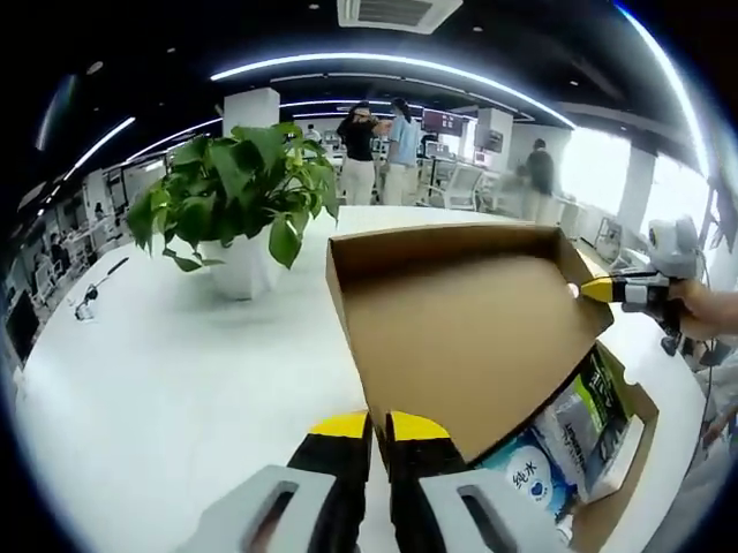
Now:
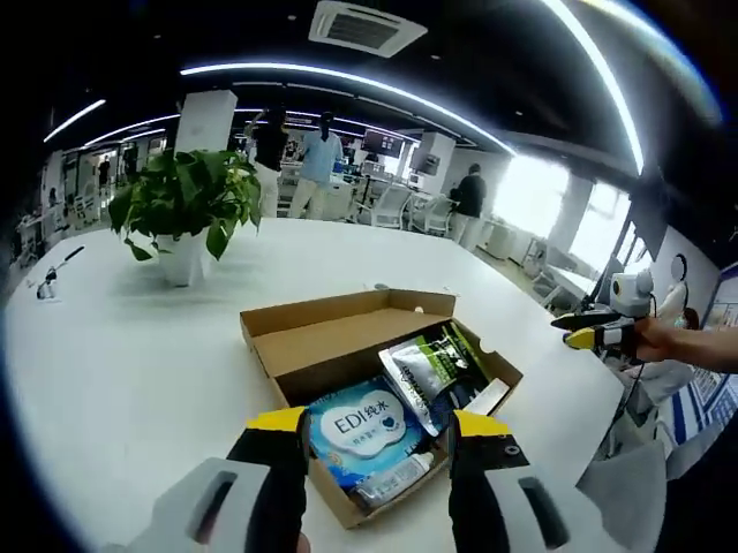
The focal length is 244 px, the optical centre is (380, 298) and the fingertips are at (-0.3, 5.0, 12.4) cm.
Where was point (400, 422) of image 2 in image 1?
[548, 485]
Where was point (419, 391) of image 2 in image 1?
[576, 446]
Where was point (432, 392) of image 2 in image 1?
[589, 446]
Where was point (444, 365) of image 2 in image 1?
[598, 409]
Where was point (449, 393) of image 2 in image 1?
[600, 443]
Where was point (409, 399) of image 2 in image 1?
[561, 454]
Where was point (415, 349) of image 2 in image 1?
[575, 396]
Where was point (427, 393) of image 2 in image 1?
[584, 449]
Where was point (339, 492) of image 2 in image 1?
out of view
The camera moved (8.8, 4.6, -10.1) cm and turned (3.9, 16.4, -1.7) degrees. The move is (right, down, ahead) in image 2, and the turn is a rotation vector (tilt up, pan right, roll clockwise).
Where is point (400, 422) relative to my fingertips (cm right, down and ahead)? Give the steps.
In image 1: (548, 485)
Lens distortion: too large to triangulate
Depth by eye ~ 26.7 cm
Right of the camera ~ 2.5 cm
Down from the camera ~ 14.9 cm
Offset = (right, down, depth) - fingertips = (2.5, 14.9, 26.7) - (-0.3, 5.0, 12.4) = (2.8, 9.9, 14.3) cm
Would closing now pinch that exact spot? no
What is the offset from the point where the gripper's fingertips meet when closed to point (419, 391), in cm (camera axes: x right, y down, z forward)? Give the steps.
In image 1: (576, 446)
Lens distortion: too large to triangulate
Depth by eye ~ 26.8 cm
Right of the camera ~ 4.5 cm
Down from the camera ~ 10.8 cm
Offset = (right, down, depth) - fingertips = (4.5, 10.8, 26.8) - (-0.3, 5.0, 12.4) = (4.8, 5.8, 14.4) cm
Would closing now pinch that exact spot? no
